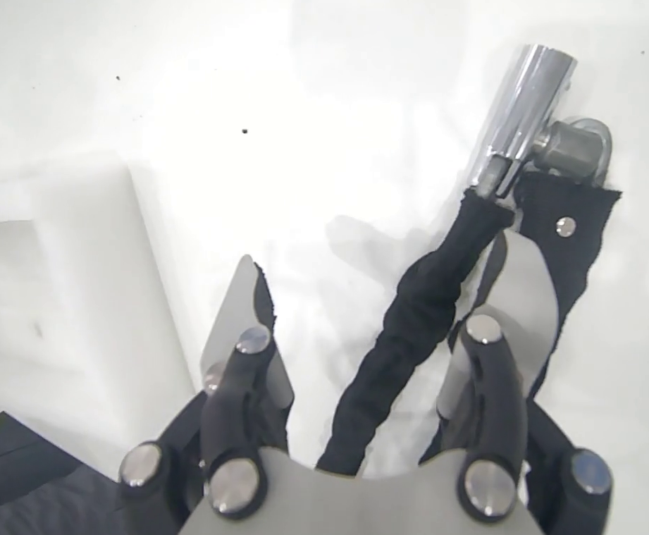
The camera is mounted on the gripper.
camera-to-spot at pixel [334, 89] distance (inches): 5.4
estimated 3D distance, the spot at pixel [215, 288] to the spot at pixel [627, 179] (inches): 7.9
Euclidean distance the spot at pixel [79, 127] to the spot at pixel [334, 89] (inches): 6.1
